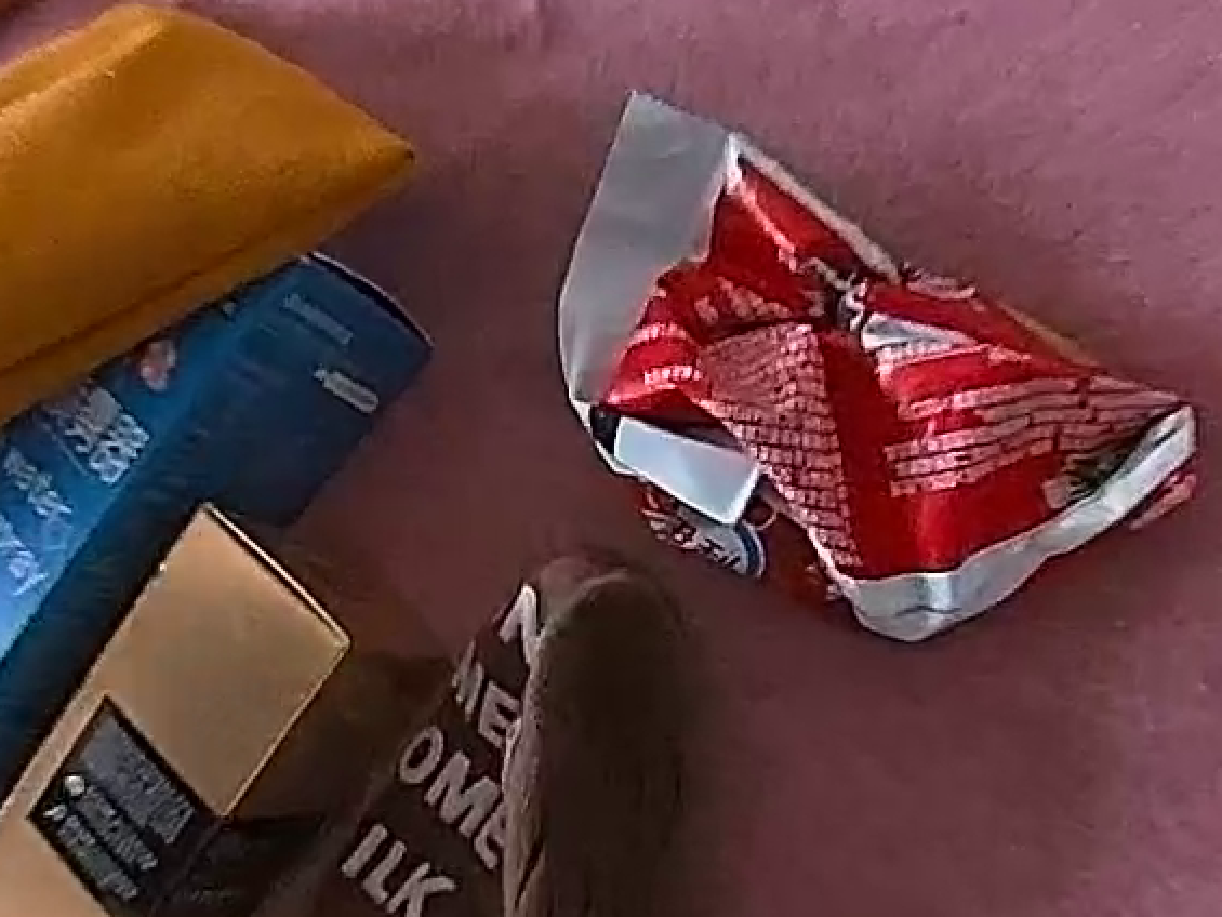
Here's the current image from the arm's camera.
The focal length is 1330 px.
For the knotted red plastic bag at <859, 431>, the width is 52 mm.
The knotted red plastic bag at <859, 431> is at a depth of 179 mm.
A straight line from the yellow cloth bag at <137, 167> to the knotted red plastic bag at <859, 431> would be 113 mm long.
